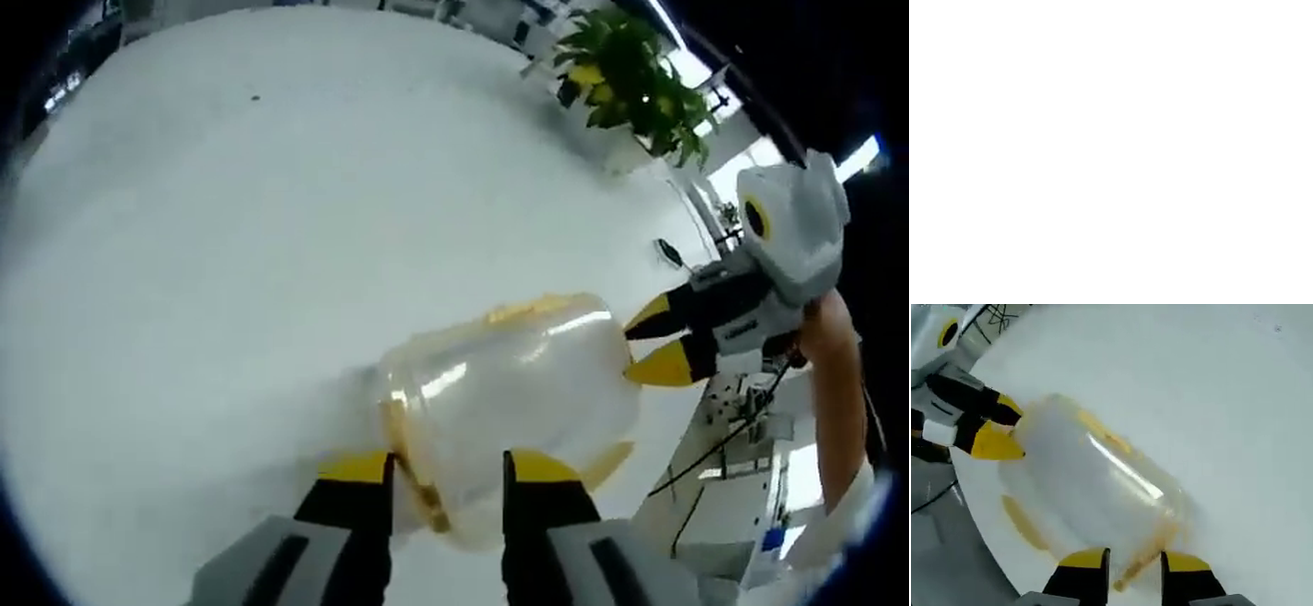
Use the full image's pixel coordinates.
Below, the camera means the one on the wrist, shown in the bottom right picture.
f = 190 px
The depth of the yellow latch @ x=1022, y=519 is 24.3cm.
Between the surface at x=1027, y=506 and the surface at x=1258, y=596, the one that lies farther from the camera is the surface at x=1027, y=506.
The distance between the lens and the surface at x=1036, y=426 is 27.8cm.
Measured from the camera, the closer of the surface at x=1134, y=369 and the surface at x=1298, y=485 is the surface at x=1298, y=485.
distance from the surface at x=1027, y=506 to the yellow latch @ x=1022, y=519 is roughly 2.2cm
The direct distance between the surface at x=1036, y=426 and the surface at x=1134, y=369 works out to 16.5cm.
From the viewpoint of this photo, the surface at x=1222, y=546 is 15.9cm away.
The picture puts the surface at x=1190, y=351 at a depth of 23.2cm.
